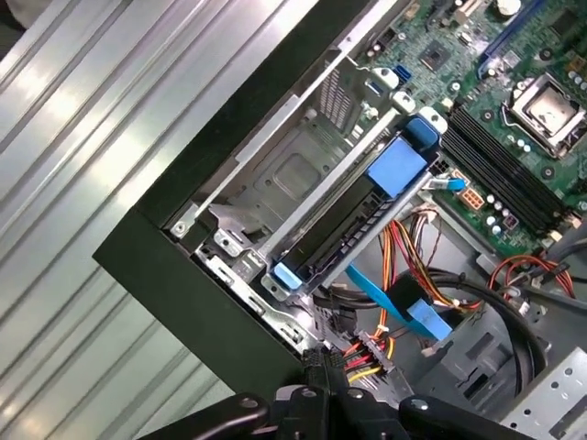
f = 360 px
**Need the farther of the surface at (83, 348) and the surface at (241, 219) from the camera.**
The surface at (83, 348).

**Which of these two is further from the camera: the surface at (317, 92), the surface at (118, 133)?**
The surface at (118, 133).

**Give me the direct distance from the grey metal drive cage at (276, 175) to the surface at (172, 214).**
0.181 m.

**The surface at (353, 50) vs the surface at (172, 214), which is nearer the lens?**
The surface at (172, 214).

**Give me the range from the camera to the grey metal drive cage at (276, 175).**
0.358 m.

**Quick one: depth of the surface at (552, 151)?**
0.330 m.

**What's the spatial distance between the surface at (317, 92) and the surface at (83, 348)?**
0.347 m.

